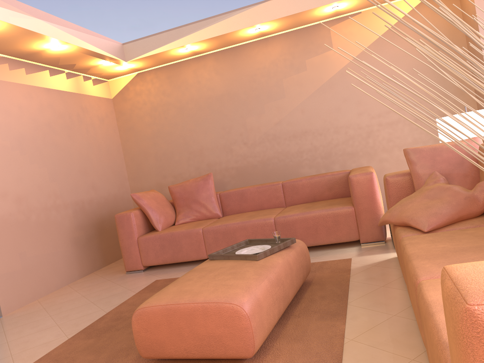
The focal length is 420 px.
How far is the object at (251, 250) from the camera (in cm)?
276.7
